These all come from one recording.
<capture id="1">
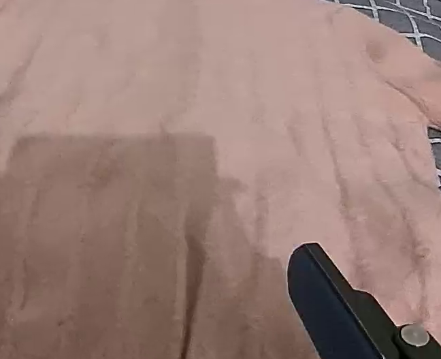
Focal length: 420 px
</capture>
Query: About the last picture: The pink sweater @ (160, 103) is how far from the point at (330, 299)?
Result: about 18.0 centimeters
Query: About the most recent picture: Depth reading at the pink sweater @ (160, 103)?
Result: about 24.6 centimeters
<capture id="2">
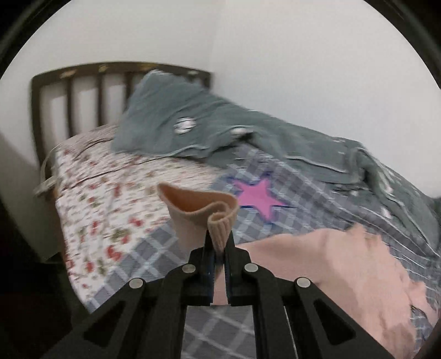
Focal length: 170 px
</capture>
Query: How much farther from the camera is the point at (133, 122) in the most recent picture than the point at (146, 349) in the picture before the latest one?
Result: 33.2 centimeters
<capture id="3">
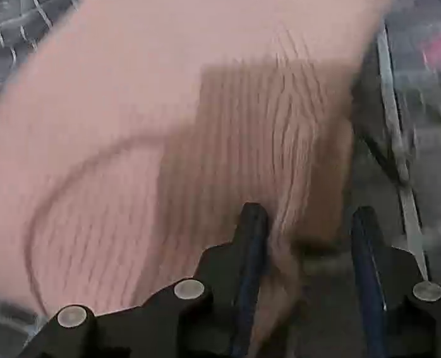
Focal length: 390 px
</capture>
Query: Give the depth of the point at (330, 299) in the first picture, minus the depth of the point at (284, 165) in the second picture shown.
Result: -33.1 centimeters
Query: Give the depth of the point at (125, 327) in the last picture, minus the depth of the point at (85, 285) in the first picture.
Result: -8.3 centimeters
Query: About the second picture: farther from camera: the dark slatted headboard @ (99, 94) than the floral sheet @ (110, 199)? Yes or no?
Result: yes
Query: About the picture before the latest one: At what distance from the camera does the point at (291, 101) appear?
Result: about 73.2 centimeters
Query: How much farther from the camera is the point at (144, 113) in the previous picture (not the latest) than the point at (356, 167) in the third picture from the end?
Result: 24.9 centimeters
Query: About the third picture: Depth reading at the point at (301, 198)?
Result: about 11.2 centimeters
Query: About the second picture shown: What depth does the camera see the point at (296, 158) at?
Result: about 44.8 centimeters
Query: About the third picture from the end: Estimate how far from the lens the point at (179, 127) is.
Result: about 23.1 centimeters
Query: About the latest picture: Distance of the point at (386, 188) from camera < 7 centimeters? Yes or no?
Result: no
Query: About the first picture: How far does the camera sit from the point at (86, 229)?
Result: about 17.3 centimeters
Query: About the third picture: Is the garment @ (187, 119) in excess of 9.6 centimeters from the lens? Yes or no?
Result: yes
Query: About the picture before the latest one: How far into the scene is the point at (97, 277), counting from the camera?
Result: about 20.1 centimeters
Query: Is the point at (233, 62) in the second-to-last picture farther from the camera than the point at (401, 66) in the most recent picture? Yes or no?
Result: yes
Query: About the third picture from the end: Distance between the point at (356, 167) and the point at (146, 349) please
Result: about 15.3 centimeters
